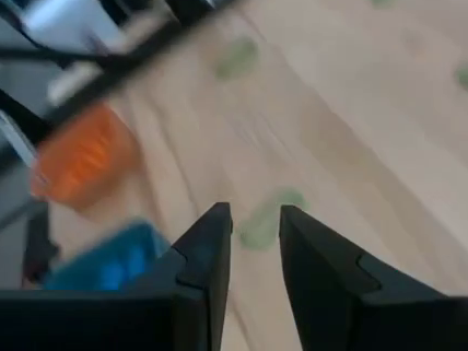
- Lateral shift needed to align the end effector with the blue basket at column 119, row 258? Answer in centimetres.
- Probably 12.2 centimetres to the left.
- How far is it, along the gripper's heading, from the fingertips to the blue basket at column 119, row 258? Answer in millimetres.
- 220 millimetres more.
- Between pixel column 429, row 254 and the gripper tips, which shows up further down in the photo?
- In the photo, pixel column 429, row 254 appears further down.
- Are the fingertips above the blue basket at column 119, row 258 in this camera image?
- Yes.
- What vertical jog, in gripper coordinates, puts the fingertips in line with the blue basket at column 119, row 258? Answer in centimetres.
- The gripper should go 18.0 centimetres down.
